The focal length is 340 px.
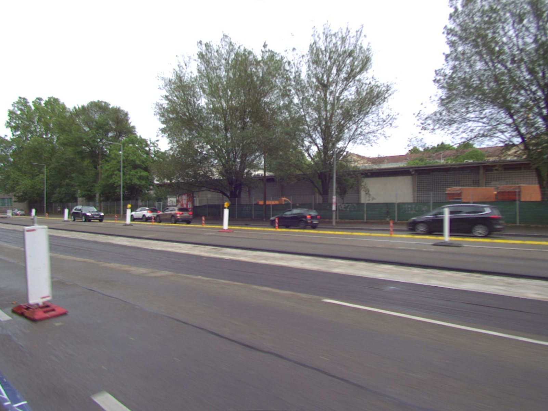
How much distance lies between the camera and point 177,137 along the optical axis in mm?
36031

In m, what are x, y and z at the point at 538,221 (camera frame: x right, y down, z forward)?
(15.88, 0.96, 21.09)

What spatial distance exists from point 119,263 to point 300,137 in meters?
17.6

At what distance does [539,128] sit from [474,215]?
624 centimetres

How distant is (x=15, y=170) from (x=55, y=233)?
7056 cm

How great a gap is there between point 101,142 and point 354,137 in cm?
5136

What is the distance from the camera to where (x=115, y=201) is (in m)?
55.3

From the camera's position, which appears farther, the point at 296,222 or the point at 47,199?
the point at 47,199

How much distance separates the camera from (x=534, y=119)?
19.5 metres

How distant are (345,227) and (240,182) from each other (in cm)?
1437

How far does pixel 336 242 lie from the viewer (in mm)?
13800

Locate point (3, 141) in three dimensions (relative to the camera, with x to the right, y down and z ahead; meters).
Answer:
(-60.08, -13.77, 73.89)

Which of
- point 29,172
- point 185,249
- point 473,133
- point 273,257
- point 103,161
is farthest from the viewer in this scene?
point 29,172

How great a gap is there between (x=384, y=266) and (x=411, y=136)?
18367 mm

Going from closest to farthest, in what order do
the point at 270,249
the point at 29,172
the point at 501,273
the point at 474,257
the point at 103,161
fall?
the point at 501,273 → the point at 474,257 → the point at 270,249 → the point at 103,161 → the point at 29,172

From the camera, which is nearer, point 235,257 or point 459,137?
point 235,257

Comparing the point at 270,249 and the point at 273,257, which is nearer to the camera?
the point at 273,257

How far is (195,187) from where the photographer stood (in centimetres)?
4466

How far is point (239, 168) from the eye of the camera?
32.0m

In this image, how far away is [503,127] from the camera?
73.2 feet

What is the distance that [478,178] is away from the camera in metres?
32.5

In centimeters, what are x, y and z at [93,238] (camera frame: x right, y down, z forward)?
(-1031, 185, 1918)

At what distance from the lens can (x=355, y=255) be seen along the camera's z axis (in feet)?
32.9
